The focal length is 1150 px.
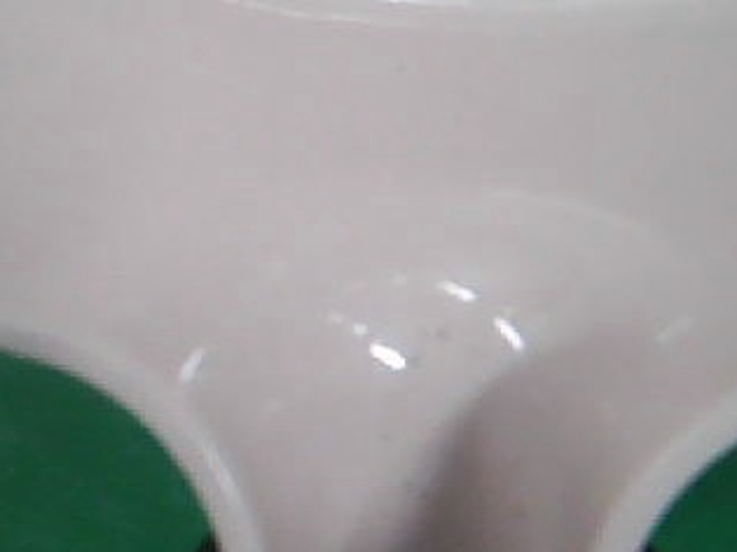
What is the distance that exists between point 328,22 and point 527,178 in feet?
0.136

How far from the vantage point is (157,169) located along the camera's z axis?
118 millimetres

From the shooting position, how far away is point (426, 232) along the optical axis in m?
0.118

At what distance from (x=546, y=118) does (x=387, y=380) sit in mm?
33

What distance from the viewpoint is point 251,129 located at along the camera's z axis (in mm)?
122

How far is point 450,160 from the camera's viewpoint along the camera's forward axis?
120 mm

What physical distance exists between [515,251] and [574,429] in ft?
0.065

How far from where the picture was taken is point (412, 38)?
145mm

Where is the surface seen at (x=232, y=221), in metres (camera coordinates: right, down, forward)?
(-0.014, -0.006, 0.117)

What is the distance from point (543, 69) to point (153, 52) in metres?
0.043

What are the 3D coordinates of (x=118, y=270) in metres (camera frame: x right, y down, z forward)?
(-0.024, -0.001, 0.113)

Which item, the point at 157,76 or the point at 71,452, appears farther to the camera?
the point at 71,452

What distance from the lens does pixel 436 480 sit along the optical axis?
12.4 cm

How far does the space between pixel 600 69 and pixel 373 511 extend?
5.1 centimetres

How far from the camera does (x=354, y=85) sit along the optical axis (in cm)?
14.4

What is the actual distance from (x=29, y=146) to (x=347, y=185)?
3.2 centimetres

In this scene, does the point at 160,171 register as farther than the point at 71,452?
No

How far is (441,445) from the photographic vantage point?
0.106 m

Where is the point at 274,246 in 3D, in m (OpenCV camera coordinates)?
(-0.010, -0.003, 0.117)

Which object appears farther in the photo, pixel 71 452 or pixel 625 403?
pixel 71 452

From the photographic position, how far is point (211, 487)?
10.6cm
